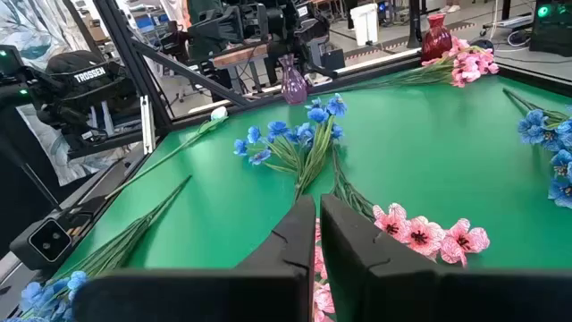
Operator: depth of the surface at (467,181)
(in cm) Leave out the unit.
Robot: 30.3
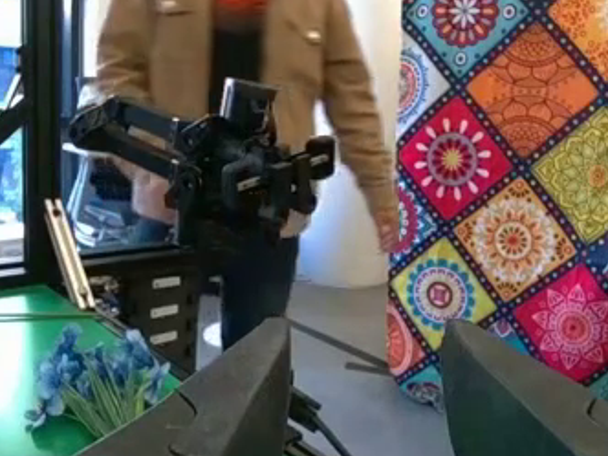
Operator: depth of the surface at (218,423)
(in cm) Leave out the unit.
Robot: 6.6
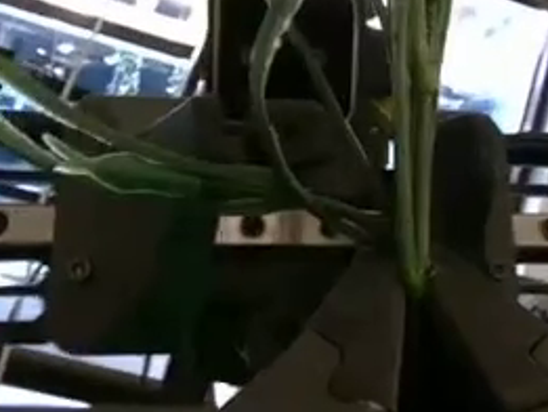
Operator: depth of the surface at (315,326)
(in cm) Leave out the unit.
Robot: 7.4
